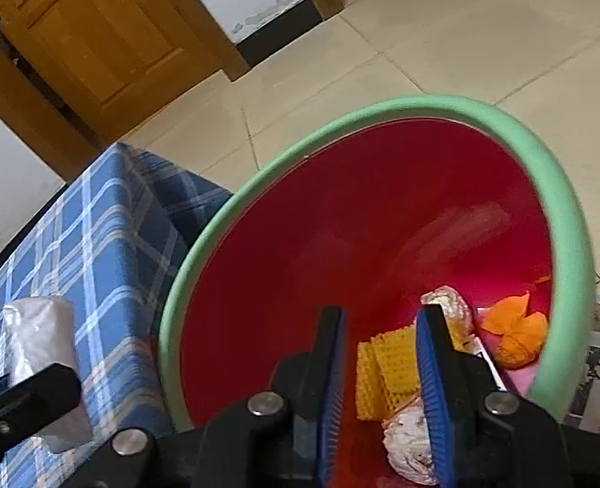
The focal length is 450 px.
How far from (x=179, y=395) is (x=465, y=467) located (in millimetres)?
204

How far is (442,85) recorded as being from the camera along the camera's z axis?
1069mm

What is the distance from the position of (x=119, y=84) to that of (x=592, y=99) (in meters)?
1.904

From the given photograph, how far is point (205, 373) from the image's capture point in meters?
0.278

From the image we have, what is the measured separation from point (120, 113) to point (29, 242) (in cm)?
175.5

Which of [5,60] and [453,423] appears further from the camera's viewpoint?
[5,60]

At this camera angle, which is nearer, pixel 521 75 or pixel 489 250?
pixel 489 250

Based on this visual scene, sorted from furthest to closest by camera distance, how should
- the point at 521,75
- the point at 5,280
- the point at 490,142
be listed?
the point at 521,75 → the point at 5,280 → the point at 490,142

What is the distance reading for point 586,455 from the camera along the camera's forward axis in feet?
0.216

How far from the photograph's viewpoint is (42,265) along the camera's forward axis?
1.266 feet

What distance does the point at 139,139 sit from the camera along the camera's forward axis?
1950 millimetres

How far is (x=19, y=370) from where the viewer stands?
167 millimetres

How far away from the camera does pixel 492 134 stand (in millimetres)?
193

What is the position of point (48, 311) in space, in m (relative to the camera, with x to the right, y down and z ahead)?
(-0.121, 0.034, 0.189)

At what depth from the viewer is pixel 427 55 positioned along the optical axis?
117.1 centimetres

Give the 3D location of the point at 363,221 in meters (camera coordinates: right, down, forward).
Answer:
(0.048, -0.017, 0.339)

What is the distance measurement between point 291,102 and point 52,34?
124.0cm
